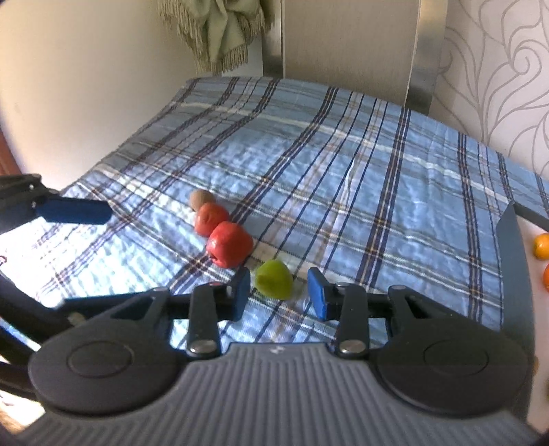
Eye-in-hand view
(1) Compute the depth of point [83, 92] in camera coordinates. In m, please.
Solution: 0.343
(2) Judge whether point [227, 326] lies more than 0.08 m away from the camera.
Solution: yes
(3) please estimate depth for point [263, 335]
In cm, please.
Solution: 15.2
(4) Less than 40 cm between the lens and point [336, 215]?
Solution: yes
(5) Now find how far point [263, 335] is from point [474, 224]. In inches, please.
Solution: 9.6
